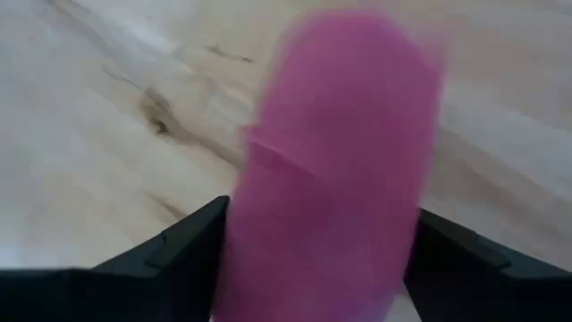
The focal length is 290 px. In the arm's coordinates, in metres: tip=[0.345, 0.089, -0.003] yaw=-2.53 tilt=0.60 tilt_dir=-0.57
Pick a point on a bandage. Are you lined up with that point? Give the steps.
Bandage: pixel (331, 161)
Going straight down, the gripper lands at: (313, 209)
Error right in the image ≈ 0.009 m
Error up in the image ≈ 0.014 m
Image right, in the arm's axes = (cos(yaw), sin(yaw)) = (cos(-2.53), sin(-2.53)) = (-0.819, -0.574)
Image up, in the arm's axes = (-sin(yaw), cos(yaw)) = (0.574, -0.819)
Move = error right × image right + error up × image up = 0.009 × (-0.819, -0.574) + 0.014 × (0.574, -0.819) = (0.001, -0.017) m
New position = tip + move = (0.345, 0.089) + (0.001, -0.017) = (0.346, 0.072) m
Distance to move = √(0.001² + (-0.017)²) = 0.017 m
Lined up (within 0.02 m)? 0.017 < 0.02, so yes
